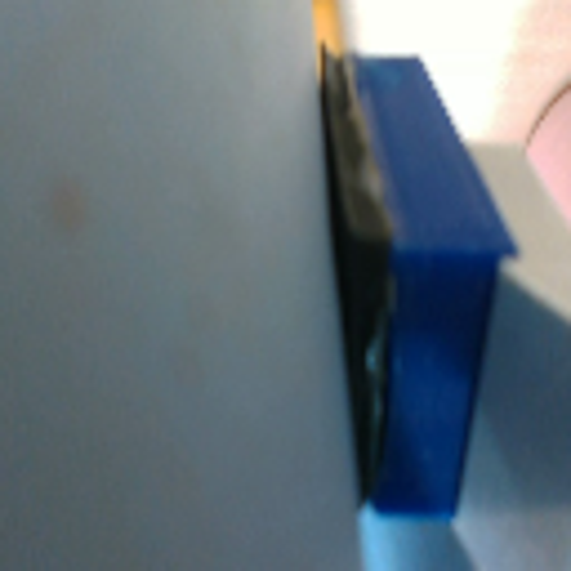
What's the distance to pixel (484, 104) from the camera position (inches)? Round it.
10in.
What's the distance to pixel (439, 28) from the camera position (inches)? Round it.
9in.
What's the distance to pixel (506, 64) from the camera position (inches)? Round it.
9in.
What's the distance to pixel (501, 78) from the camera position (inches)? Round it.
9in.
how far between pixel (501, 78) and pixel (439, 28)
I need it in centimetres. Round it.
3cm.
